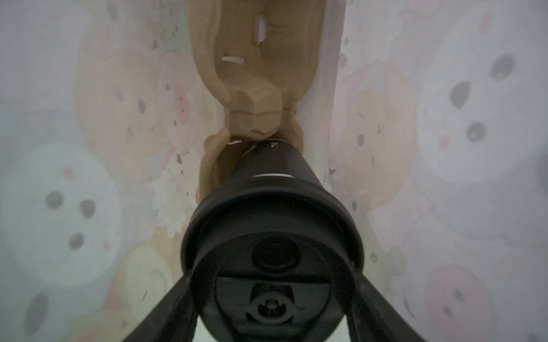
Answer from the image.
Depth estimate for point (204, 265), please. 6.3cm
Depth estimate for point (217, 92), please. 11.3cm
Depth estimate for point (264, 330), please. 7.7cm
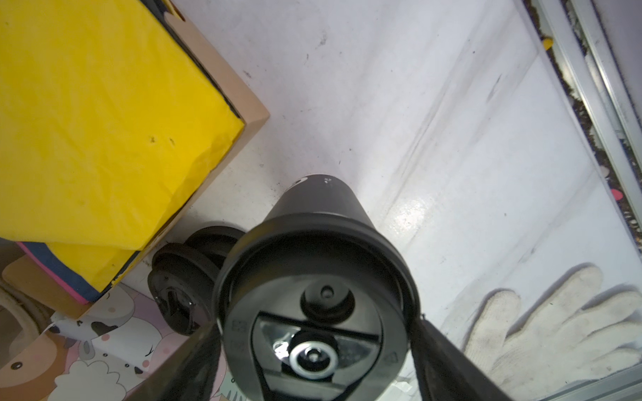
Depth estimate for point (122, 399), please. 17.4cm
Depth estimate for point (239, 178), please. 19.5cm
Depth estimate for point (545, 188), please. 19.5cm
